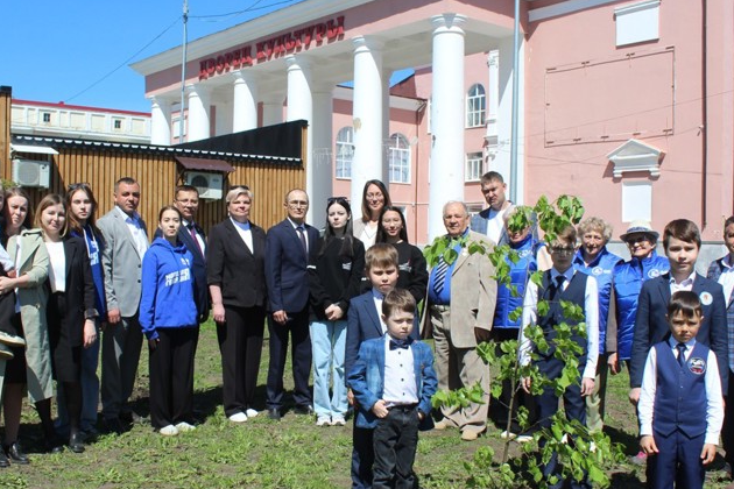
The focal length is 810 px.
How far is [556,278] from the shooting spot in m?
5.16

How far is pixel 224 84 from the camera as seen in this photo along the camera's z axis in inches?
1278

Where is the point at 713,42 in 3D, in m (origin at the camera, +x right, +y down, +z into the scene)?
(8.99, -5.24, 21.34)

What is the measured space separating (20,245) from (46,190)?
356 inches

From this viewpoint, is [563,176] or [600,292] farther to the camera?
[563,176]

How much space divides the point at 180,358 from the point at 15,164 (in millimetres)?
8210

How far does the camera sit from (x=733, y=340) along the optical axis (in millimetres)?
5344

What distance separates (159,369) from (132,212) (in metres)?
1.34

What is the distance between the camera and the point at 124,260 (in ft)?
21.5

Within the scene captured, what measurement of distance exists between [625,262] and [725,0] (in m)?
17.9

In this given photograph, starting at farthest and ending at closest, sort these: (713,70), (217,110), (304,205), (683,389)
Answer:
(217,110) > (713,70) > (304,205) > (683,389)

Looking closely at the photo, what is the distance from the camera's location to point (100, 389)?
6.89 metres

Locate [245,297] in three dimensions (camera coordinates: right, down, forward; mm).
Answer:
(-1045, 455, 6885)

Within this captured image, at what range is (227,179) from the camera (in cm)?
1547

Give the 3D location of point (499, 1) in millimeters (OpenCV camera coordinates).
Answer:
(3955, -7270, 24536)

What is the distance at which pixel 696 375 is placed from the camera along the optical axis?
4241mm

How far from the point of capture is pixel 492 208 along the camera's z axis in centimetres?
693

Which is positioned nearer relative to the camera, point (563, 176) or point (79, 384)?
point (79, 384)

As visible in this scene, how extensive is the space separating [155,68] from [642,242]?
33.7 metres

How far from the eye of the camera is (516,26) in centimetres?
2283

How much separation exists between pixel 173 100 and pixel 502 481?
114ft

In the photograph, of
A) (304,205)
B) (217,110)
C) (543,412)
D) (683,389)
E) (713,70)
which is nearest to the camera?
(683,389)
